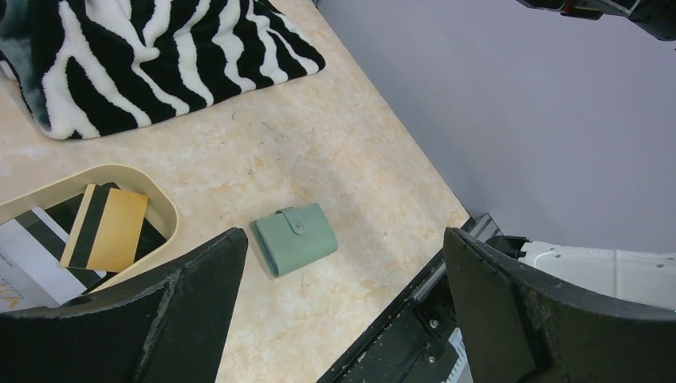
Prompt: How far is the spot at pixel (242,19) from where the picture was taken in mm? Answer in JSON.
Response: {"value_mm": 587}

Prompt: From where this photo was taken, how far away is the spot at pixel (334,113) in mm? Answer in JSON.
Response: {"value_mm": 671}

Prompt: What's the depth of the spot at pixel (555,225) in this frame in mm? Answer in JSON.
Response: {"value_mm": 747}

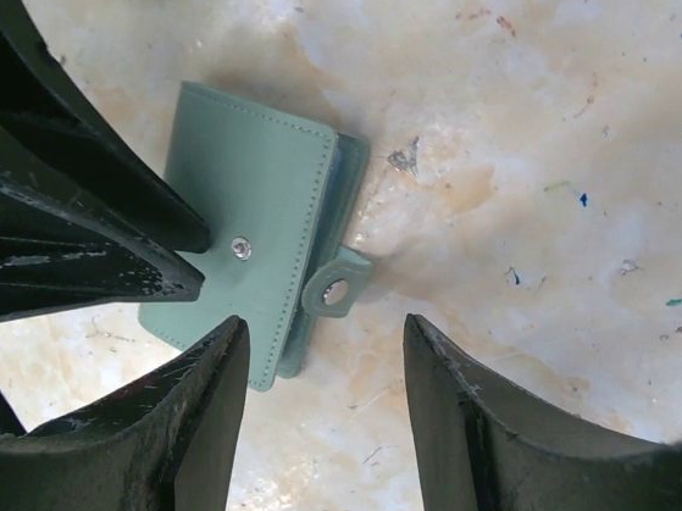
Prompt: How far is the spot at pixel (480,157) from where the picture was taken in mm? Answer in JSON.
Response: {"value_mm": 182}

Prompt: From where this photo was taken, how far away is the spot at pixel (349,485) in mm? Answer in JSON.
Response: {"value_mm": 225}

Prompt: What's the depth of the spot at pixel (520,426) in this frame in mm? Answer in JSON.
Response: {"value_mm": 75}

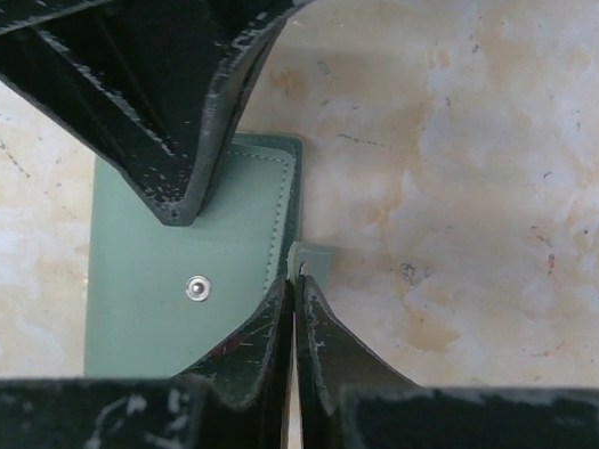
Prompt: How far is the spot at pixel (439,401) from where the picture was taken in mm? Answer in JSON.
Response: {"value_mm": 33}

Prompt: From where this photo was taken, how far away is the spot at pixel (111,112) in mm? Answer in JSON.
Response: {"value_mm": 136}

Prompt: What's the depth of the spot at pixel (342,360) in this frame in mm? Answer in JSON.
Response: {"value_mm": 85}

